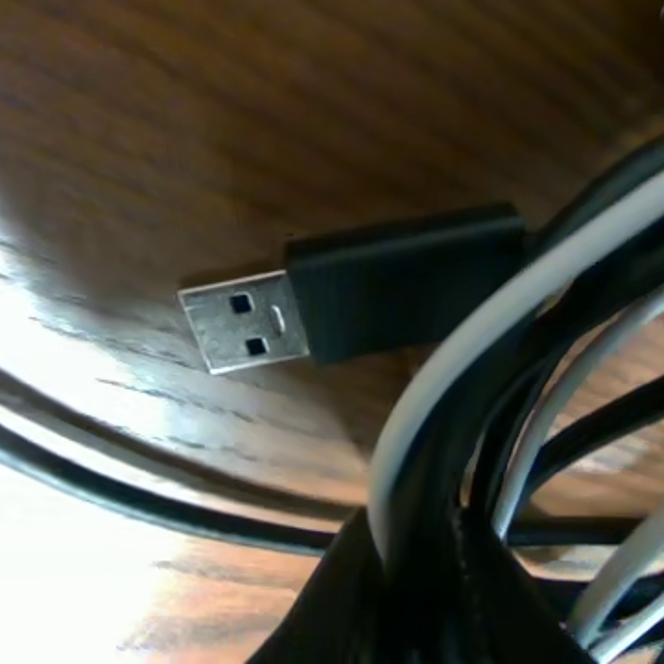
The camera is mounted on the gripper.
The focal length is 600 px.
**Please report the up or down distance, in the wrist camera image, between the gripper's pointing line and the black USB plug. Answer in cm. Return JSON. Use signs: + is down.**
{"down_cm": -4}

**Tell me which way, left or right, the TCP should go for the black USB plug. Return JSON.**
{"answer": "left"}

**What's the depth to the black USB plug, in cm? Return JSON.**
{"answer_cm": 8}

